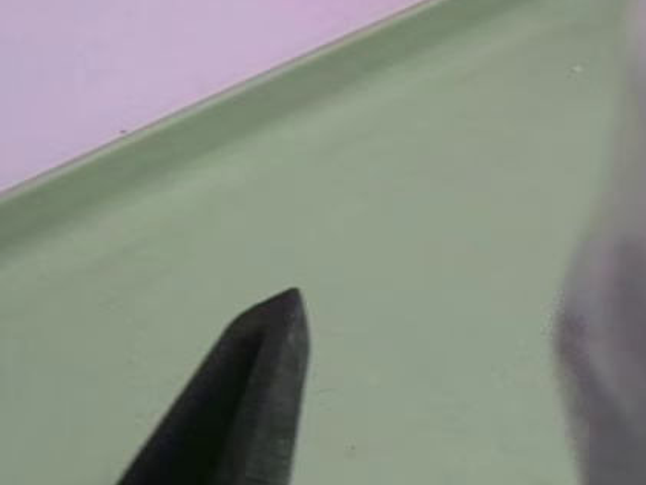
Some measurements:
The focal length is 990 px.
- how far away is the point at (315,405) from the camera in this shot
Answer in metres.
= 0.184
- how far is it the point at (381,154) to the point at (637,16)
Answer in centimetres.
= 8.4
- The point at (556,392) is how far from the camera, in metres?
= 0.183
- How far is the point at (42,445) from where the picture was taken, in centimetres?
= 18.3
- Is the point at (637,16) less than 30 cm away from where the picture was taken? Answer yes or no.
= yes
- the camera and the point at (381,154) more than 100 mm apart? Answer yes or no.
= yes
